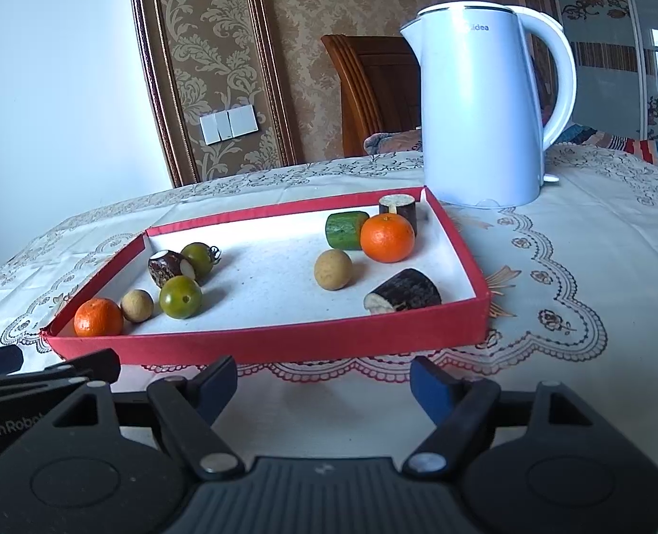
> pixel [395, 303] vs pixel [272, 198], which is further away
pixel [272, 198]
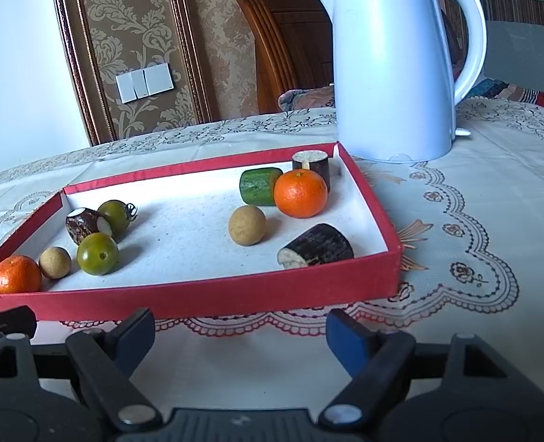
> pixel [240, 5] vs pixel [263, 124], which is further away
pixel [240, 5]
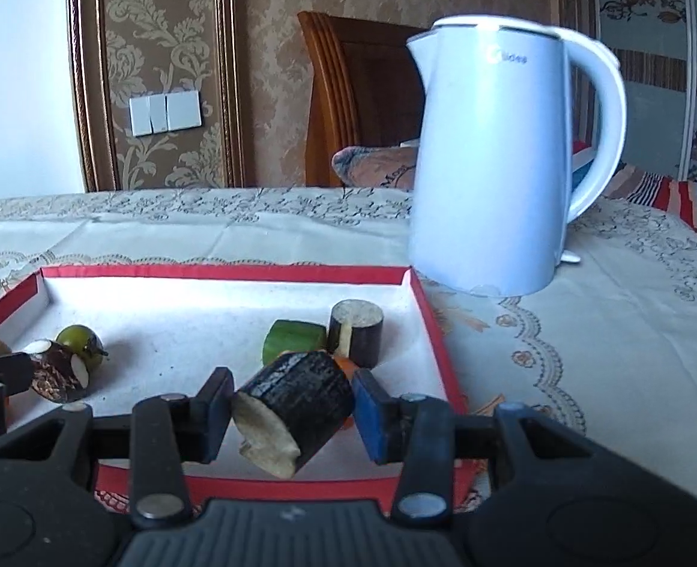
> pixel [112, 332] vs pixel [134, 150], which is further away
pixel [134, 150]
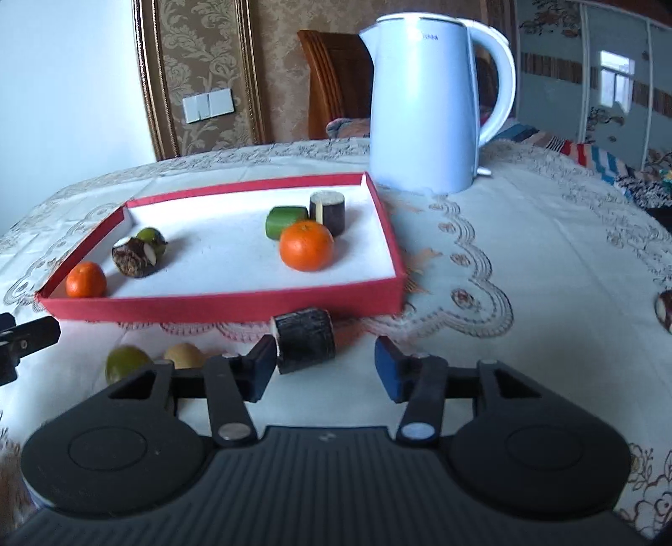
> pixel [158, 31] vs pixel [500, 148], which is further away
pixel [158, 31]
